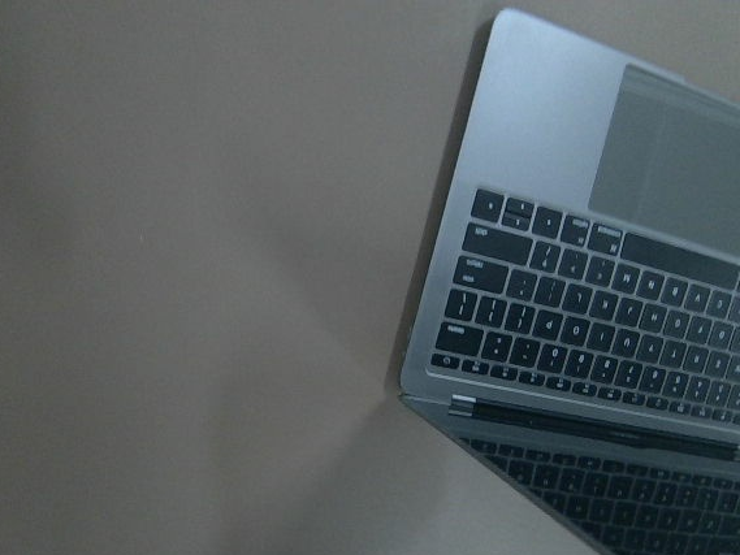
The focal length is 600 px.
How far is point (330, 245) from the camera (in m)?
0.299
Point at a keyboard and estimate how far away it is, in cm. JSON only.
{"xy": [571, 304], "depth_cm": 33.1}
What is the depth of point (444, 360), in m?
0.319
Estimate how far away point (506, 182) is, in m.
0.308
